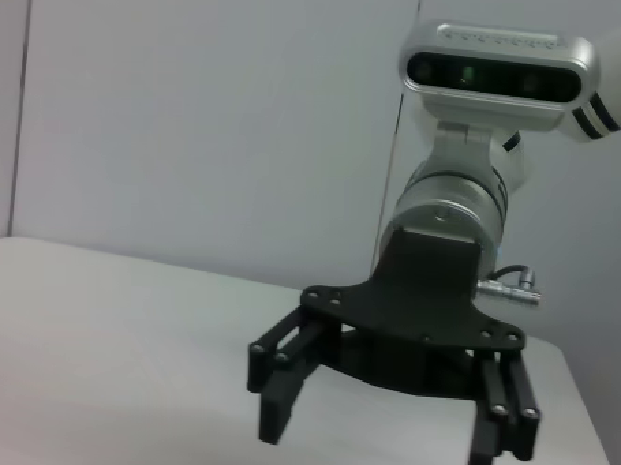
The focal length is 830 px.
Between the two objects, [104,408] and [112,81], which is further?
[112,81]

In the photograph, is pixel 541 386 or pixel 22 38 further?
pixel 22 38

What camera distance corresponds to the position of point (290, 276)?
87.7 centimetres

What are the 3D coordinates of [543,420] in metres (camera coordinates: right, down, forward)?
(0.177, 0.143, 0.644)

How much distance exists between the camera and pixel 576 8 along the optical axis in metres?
0.787

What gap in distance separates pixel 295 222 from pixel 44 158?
27.1cm

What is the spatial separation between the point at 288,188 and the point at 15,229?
297 millimetres

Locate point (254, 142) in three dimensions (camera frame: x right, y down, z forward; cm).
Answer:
(-5.7, -9.2, 84.5)

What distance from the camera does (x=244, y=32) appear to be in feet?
2.686

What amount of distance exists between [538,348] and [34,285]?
1.552ft

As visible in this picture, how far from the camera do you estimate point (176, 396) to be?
1.906 ft

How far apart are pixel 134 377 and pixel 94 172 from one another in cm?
32.9

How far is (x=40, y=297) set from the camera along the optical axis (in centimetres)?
72.2

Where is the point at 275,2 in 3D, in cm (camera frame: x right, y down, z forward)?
(-3.5, -22.7, 81.0)

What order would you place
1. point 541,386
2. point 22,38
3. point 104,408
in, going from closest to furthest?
1. point 104,408
2. point 541,386
3. point 22,38

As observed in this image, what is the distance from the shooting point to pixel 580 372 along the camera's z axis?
2.815ft

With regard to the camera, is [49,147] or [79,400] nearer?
[79,400]

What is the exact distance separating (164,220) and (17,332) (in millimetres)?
255

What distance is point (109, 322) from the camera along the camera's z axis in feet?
2.277

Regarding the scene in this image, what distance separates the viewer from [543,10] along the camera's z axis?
31.10 inches

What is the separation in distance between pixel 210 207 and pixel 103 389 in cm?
32.4

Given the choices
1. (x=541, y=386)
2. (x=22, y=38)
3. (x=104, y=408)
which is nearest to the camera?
(x=104, y=408)

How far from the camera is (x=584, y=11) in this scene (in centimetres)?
78.7
